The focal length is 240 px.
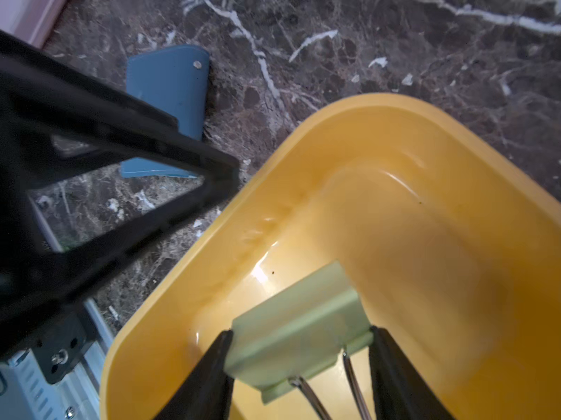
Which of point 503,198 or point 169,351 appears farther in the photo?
point 169,351

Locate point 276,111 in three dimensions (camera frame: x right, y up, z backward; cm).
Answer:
(-0.2, 7.5, -19.5)

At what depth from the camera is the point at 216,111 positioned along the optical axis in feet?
0.710

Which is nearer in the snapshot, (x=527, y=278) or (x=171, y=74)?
(x=527, y=278)

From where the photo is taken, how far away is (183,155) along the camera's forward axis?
0.256 ft

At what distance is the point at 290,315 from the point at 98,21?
1.202ft

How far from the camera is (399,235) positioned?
15.3cm

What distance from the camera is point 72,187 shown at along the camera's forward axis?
0.903 feet

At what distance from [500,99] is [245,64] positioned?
192mm

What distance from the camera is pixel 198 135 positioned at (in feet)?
0.677

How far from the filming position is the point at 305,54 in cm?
19.0

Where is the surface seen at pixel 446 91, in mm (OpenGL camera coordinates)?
(113, 75, -152)

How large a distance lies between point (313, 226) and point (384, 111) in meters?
0.090

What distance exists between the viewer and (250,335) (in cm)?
8.6

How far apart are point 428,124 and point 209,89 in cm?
19.0

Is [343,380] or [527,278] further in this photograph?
[343,380]

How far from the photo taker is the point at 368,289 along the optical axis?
0.519 feet
